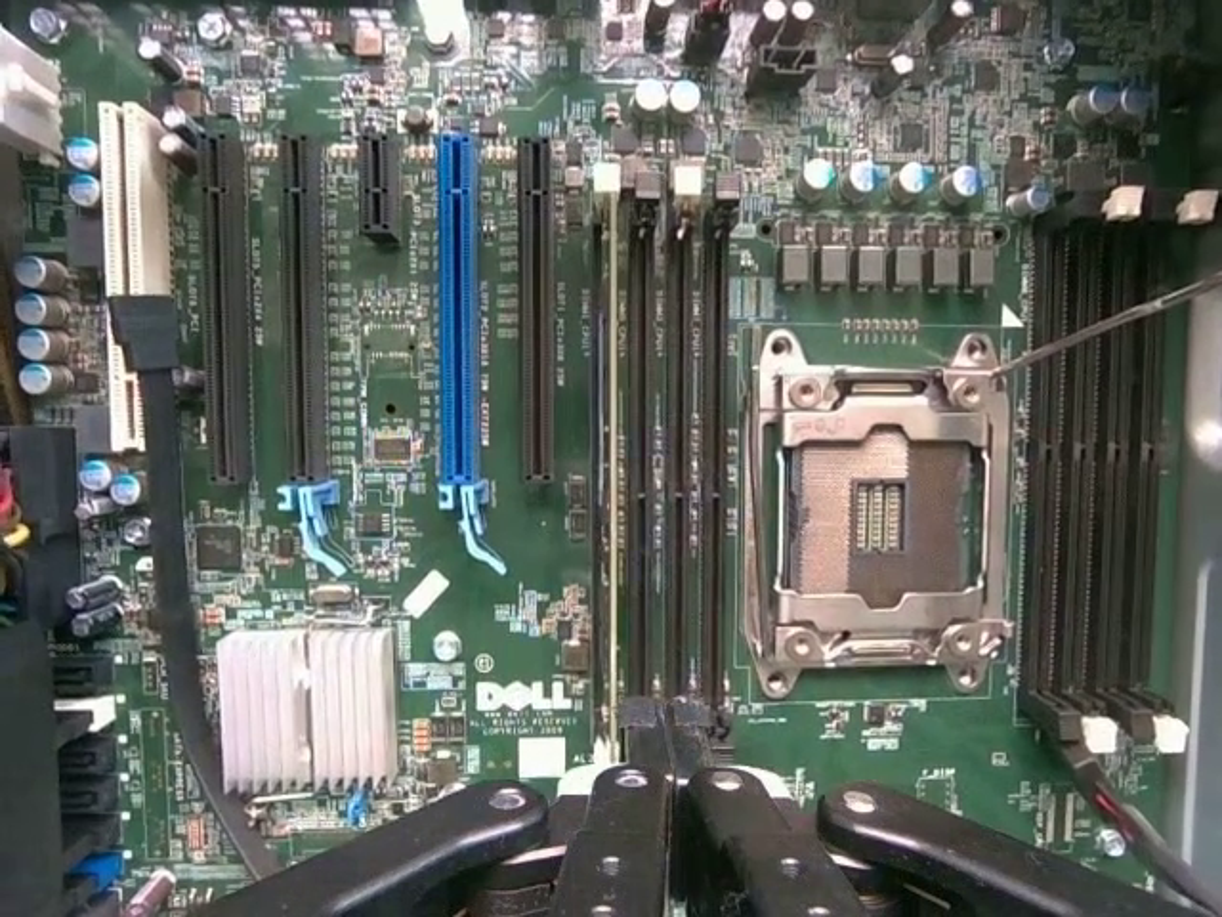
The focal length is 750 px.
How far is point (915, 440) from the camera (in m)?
0.208
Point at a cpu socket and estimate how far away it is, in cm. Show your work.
Position in the image: (875, 482)
Edge pixels: (875, 368), (878, 664)
Size in the image = sqrt((878 - 875)^2 + (664 - 368)^2) = 296 px
Physical size ≈ 8.3 cm
Distance from the camera = focal length * physical size / size in the image = 750 * 8.3 / 296 = 21.0 cm
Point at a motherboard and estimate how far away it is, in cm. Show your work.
Position in the image: (600, 316)
Edge pixels: (58, 457), (1177, 451)
Size in the image = sqrt((1177 - 58)^2 + (457 - 451)^2) = 1119 px
Physical size ≈ 30.9 cm
Distance from the camera = focal length * physical size / size in the image = 750 * 30.9 / 1119 = 20.7 cm
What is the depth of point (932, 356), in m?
0.211
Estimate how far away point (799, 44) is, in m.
0.202
